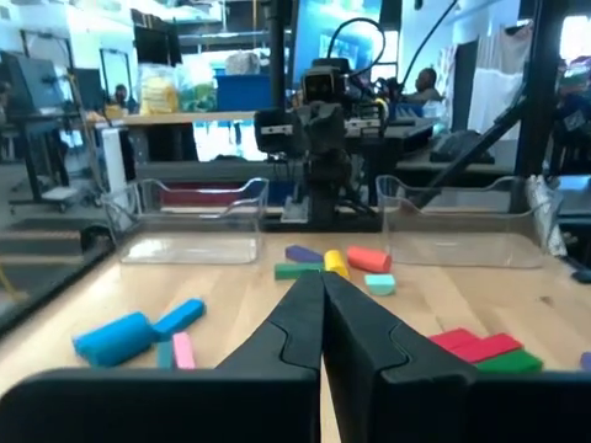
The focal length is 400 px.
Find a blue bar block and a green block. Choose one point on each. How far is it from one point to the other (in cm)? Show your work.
Blue bar block: pixel (188, 311), depth ≈ 45.8 cm
Green block: pixel (517, 362), depth ≈ 35.5 cm
Offset in the image plane ≈ 32.0 cm
Depth offset = 45.8 − 35.5 = 10.3 cm
Total distance = √(offset in the image plane² + depth offset²) = √(32.0² + 10.3²) = 33.6 cm
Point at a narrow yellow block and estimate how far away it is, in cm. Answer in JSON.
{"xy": [334, 260], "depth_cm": 55.8}
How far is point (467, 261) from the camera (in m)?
0.58
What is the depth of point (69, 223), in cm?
343.8
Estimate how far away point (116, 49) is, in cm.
407.9
